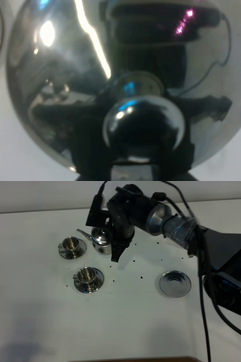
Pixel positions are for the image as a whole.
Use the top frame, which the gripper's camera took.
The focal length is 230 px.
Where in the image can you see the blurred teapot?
(49, 75)

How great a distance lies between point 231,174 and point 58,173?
207 mm

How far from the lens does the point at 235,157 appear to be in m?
0.28

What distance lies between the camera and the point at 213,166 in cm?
27.6

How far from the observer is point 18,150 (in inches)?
7.69

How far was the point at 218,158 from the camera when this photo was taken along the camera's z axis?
27.7 centimetres

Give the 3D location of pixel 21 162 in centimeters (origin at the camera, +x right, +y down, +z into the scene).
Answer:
(-8.5, 6.1, 19.7)

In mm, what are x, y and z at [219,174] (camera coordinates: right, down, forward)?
(117, 100, 277)

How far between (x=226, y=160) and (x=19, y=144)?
23.4 cm

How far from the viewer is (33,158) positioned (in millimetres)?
200

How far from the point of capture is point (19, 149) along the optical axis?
0.20 m

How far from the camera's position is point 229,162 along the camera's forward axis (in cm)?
28.0

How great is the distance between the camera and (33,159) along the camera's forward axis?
200mm

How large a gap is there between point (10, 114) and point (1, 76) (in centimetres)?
3.2
